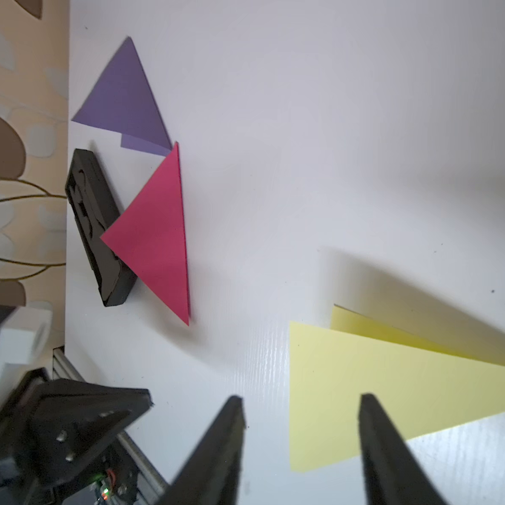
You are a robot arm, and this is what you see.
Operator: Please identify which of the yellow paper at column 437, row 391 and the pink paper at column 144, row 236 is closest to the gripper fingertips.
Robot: the yellow paper
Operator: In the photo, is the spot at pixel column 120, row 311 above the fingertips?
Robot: yes
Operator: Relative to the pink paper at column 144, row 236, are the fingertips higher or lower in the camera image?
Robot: lower
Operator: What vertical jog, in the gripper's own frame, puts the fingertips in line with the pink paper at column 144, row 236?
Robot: down by 4.9 cm
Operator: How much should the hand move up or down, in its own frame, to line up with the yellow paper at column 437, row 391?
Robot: down by 6.2 cm
